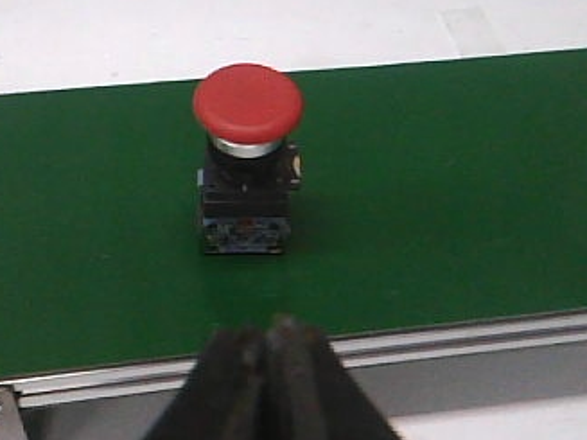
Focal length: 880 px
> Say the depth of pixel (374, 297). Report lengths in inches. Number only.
13.7
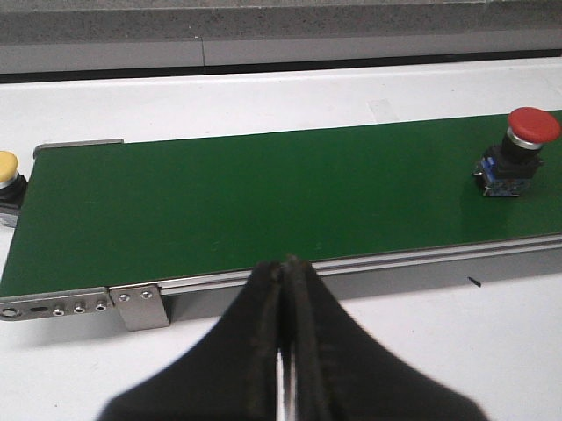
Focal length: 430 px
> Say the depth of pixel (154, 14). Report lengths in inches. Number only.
20.4
